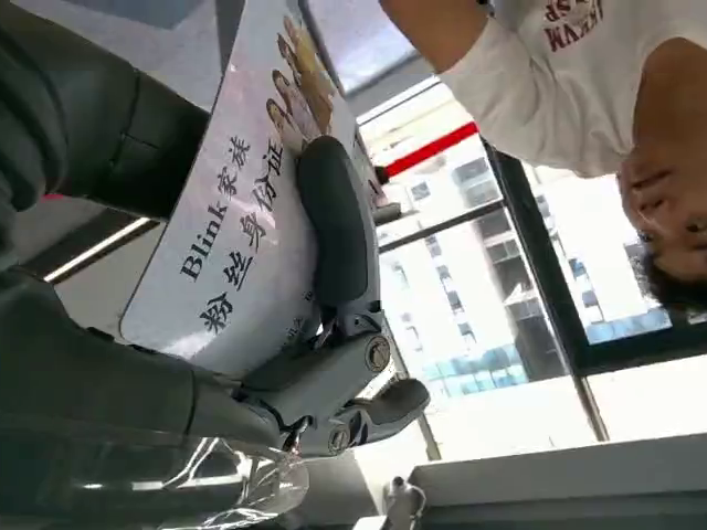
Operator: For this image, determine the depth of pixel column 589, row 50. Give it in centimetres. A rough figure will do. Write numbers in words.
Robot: seventy-three centimetres
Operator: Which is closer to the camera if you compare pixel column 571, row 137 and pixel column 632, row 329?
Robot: pixel column 571, row 137
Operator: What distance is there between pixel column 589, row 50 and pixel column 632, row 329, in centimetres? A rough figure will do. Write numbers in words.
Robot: three hundred twenty centimetres
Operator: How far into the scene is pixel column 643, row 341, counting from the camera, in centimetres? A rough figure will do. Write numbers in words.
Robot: three hundred thirty-four centimetres
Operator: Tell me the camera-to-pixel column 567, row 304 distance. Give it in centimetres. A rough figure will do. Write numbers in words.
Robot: three hundred fifty-two centimetres
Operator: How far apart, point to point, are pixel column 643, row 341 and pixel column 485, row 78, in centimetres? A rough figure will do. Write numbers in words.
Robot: three hundred twenty-eight centimetres
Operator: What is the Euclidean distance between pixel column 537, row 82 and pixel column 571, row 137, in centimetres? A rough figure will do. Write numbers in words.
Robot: eleven centimetres
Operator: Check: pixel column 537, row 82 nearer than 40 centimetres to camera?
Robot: no
